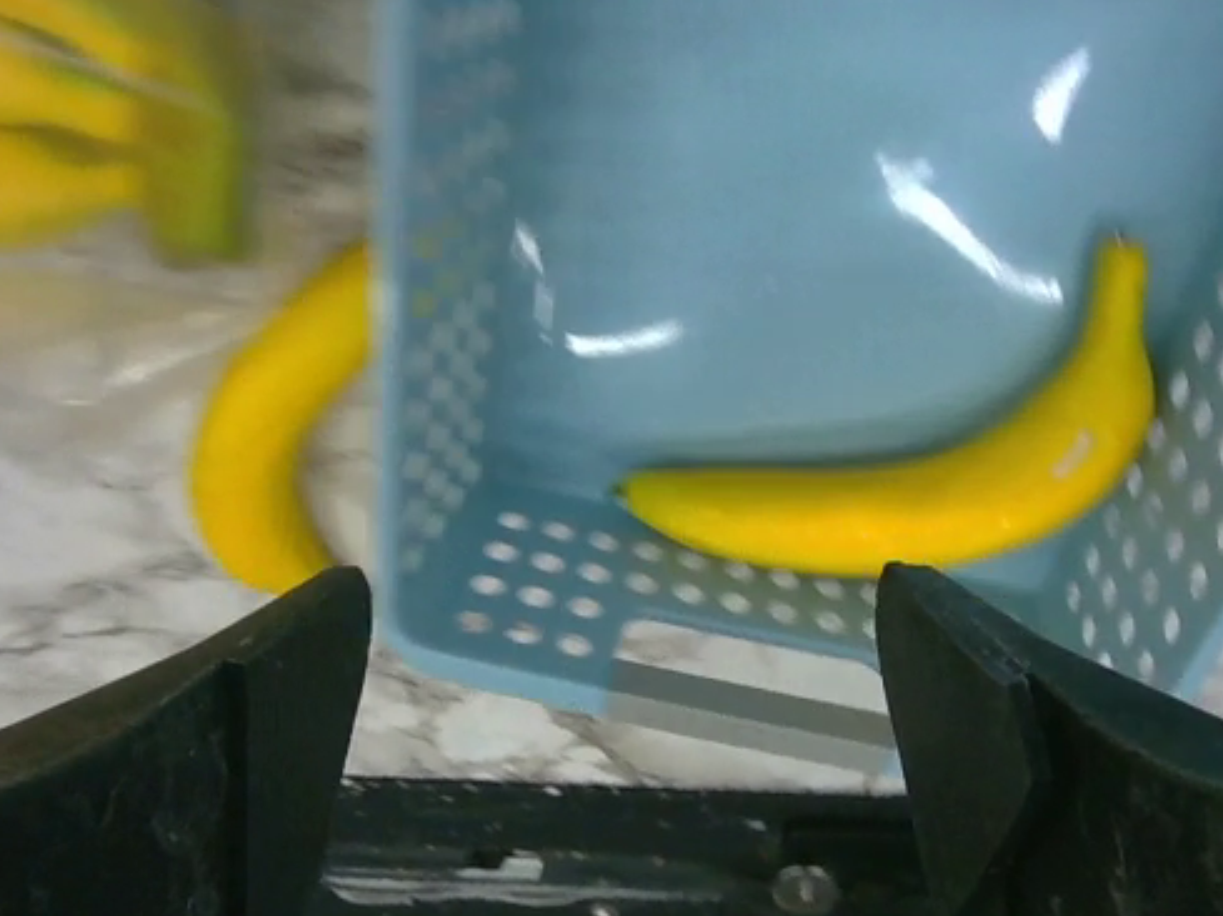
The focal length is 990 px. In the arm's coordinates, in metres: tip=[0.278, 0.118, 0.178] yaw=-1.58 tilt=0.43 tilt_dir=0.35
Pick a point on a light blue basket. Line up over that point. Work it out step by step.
Light blue basket: at (759, 146)
Where the gripper would land: (717, 278)
Gap right in the picture ≈ 0.011 m
Gap up in the picture ≈ 0.038 m
Picture right, in the arm's axes = (cos(yaw), sin(yaw)) = (cos(-1.58), sin(-1.58)) = (-0.009, -1.000)
Picture up, in the arm's axes = (-sin(yaw), cos(yaw)) = (1.000, -0.009)
Move = gap right · picture right + gap up · picture up = 0.011 · (-0.009, -1.000) + 0.038 · (1.000, -0.009) = (0.038, -0.011) m
New position = tip + move = (0.278, 0.118) + (0.038, -0.011) = (0.316, 0.107) m
Distance to move = √(0.038² + (-0.011)²) = 0.040 m
Already lined up (within 0.02 m)? 0.040 ≥ 0.02, so no
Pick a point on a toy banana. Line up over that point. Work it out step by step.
Toy banana: at (959, 506)
Where the gripper would land: (717, 278)
Gap right in the picture ≈ 0.073 m
Gap up in the picture ≈ -0.054 m
Picture right, in the arm's axes = (cos(yaw), sin(yaw)) = (cos(-1.58), sin(-1.58)) = (-0.009, -1.000)
Picture up, in the arm's axes = (-sin(yaw), cos(yaw)) = (1.000, -0.009)
Move = gap right · picture right + gap up · picture up = 0.073 · (-0.009, -1.000) + (-0.054) · (1.000, -0.009) = (-0.055, -0.073) m
New position = tip + move = (0.278, 0.118) + (-0.055, -0.073) = (0.223, 0.045) m
Distance to move = √((-0.055)² + (-0.073)²) = 0.091 m
Already lined up (within 0.02 m)? 0.091 ≥ 0.02, so no
